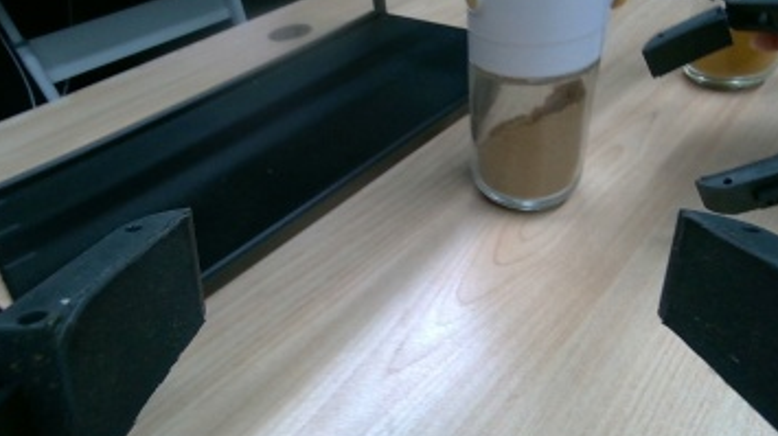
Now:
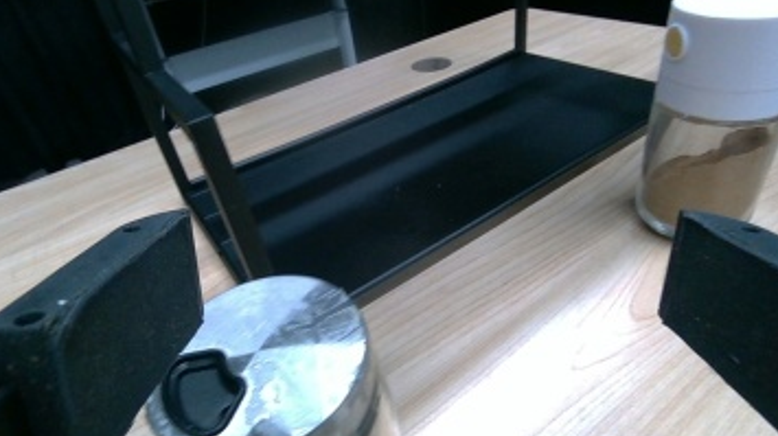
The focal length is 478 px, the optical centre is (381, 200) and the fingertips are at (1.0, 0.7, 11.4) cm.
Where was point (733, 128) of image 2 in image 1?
[546, 84]
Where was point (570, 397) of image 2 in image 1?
[382, 407]
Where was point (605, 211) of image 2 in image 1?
[446, 182]
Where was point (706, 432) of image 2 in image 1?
[517, 427]
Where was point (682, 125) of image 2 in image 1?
[498, 86]
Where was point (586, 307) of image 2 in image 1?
[412, 296]
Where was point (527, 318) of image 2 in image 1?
[348, 317]
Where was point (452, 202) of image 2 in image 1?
[281, 189]
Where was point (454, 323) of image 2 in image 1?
[269, 332]
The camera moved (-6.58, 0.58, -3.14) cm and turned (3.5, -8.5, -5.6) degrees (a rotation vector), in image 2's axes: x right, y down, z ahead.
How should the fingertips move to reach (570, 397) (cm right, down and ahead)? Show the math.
Match in image 1: (382, 407)
Lens distortion: small
Without the rotation = (382, 407) rotated by (-3.5, 8.5, 5.6) degrees = (432, 447)
Parallax in x = 432 - 570 = -138 px
Pixels from centre = 432 - 381 = 51 px
Depth = (focal length · move right - pixels from centre · move ahead) / parallax = (478 · (-6.58) - 51 · (-3.14)) / (-138) = (-3145.24 - (-160.14)) / (-138) = -2985.1 / (-138) = 21.6 cm
Right of the camera = (x - centre x) · depth / focal length = (570 - 381) · 21.6 / 478 = 8.5 cm
Down from the camera = (y - centre y) · depth / focal length = (397 - 200) · 21.6 / 478 = 8.9 cm
Offset = (right, down, depth) - fingertips = (8.5, 8.9, 21.6) - (1.0, 0.7, 11.4) = (7.5, 8.2, 10.2) cm
Between the fingers? no
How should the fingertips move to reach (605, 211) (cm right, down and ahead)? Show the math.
Match in image 1: (446, 182)
Lens distortion: small
Without the rotation = (446, 182) rotated by (-3.5, 8.5, 5.6) degrees = (520, 221)
Parallax in x = 520 - 605 = -85 px
Pixels from centre = 520 - 381 = 139 px
Depth = (focal length · move right - pixels from centre · move ahead) / parallax = (478 · (-6.58) - 139 · (-3.14)) / (-85) = (-3145.24 - (-436.46)) / (-85) = -2708.78 / (-85) = 31.9 cm
Right of the camera ≈ 15.1 cm
Down from the camera ≈ 0.7 cm
Offset = (right, down, depth) - fingertips = (15.1, 0.7, 31.9) - (1.0, 0.7, 11.4) = (14.1, 0.0, 20.5) cm
Between the fingers? no
